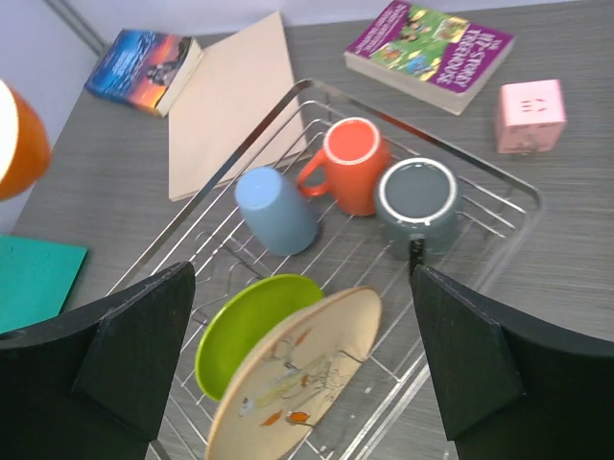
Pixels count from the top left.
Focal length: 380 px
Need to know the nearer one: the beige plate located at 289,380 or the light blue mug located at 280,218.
the beige plate
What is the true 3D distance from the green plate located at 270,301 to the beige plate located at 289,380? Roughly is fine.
about 3 in
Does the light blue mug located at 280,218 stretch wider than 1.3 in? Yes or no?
yes
